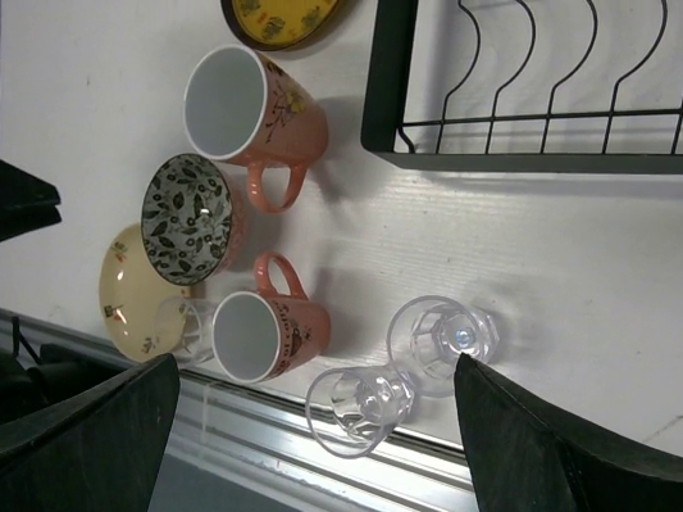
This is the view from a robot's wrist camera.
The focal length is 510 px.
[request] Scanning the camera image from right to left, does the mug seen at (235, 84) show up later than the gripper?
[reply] Yes.
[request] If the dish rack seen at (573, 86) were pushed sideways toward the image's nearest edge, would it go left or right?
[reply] Right.
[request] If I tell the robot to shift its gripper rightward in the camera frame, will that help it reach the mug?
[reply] No.
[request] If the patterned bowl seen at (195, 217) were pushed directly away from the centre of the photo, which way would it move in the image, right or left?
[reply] Left.
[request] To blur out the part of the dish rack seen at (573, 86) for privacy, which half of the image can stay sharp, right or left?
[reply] Left.
